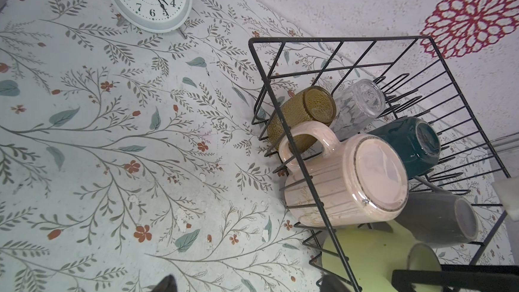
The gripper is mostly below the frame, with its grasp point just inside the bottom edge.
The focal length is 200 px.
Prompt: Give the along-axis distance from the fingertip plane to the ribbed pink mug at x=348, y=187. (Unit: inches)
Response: 4.0 inches

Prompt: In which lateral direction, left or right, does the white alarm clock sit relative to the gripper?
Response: left

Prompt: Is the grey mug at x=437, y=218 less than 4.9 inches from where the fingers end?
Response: no

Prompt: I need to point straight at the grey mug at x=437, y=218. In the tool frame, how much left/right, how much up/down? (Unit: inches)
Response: right by 9.3 inches / down by 3.0 inches

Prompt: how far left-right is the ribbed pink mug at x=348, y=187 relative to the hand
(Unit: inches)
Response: right by 3.5 inches

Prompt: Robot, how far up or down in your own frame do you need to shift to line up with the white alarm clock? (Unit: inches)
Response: up by 5.8 inches

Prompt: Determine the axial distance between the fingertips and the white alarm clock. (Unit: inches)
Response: 10.1 inches

